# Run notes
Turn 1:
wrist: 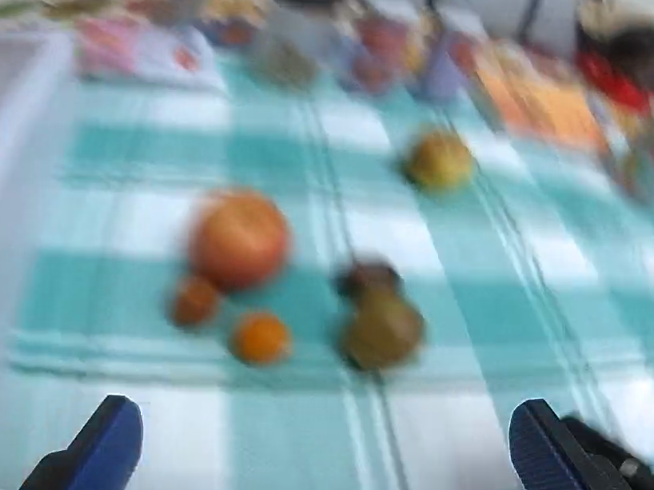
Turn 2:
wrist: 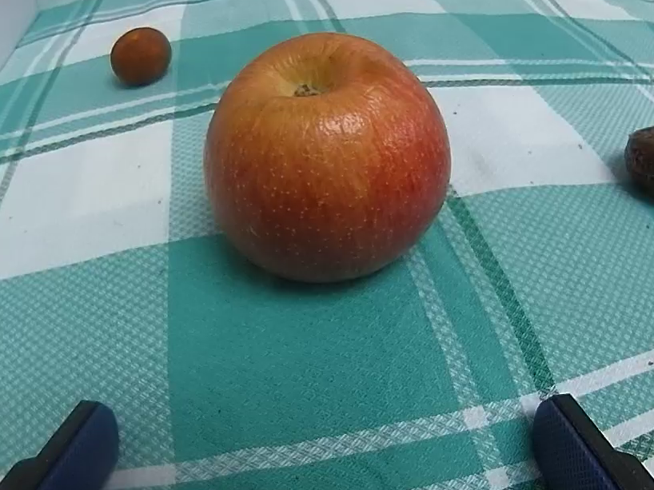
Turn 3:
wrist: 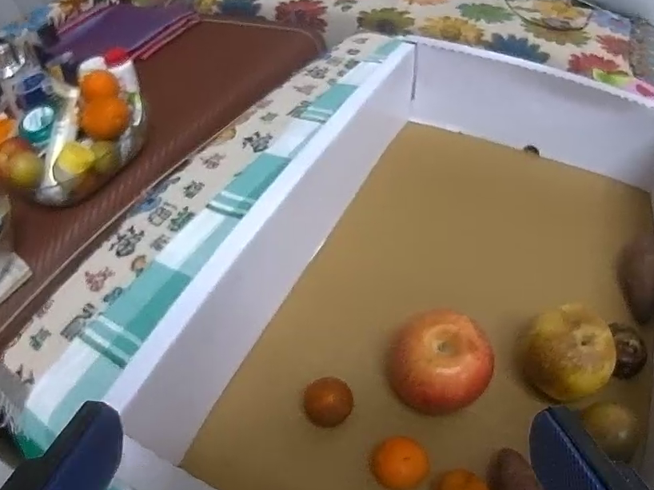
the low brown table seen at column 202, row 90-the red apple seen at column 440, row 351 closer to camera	the red apple
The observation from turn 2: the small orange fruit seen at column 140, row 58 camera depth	213 millimetres
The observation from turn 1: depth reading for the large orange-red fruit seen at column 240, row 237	290 millimetres
